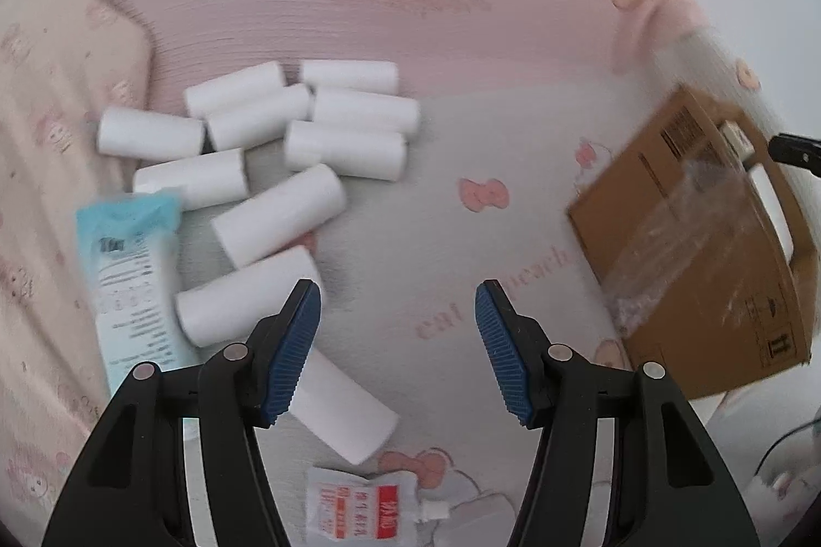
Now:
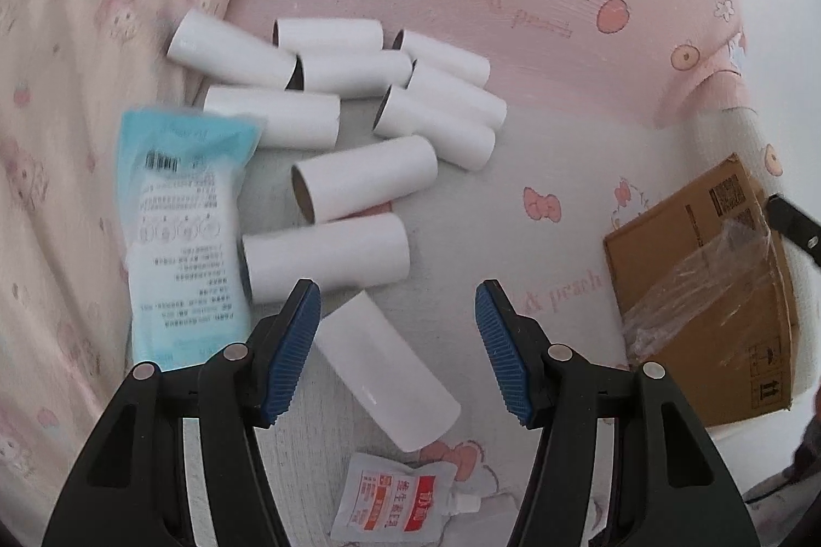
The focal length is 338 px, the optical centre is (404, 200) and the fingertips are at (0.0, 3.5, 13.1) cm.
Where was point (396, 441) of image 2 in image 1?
[343, 455]
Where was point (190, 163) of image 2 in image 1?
[133, 241]
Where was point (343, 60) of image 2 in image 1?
[247, 110]
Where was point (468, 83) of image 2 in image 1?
[373, 94]
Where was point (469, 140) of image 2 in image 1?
[376, 153]
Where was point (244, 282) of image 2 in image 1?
[182, 331]
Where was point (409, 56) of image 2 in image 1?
[307, 87]
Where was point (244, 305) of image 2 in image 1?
[184, 349]
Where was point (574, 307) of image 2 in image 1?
[538, 291]
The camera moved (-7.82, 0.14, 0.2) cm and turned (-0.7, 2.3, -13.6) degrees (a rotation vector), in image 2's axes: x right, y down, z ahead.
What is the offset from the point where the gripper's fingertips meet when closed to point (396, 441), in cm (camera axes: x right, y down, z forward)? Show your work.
Match in image 1: (343, 455)
Lens distortion: too large to triangulate
Estimated depth ≈ 16.3 cm
Right of the camera ≈ -0.5 cm
Down from the camera ≈ 14.3 cm
From the fingertips = (right, down, depth) − fingertips = (-0.5, 14.3, 16.3) − (0.0, 3.5, 13.1) = (-0.5, 10.8, 3.2) cm
Would the fingertips close on that exact spot? no
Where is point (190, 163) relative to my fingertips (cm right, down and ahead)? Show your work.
Match in image 1: (133, 241)
Lens distortion: too large to triangulate
Estimated depth ≈ 18.2 cm
Right of the camera ≈ -13.5 cm
Down from the camera ≈ -2.3 cm
From the fingertips = (right, down, depth) − fingertips = (-13.5, -2.3, 18.2) − (0.0, 3.5, 13.1) = (-13.5, -5.8, 5.1) cm
Would the fingertips close on that exact spot? no
